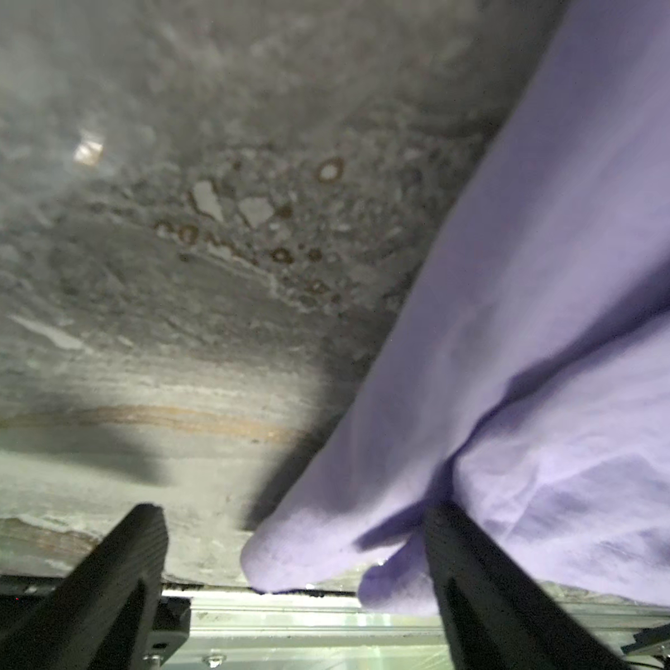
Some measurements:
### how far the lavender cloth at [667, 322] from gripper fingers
About 3.4 inches.

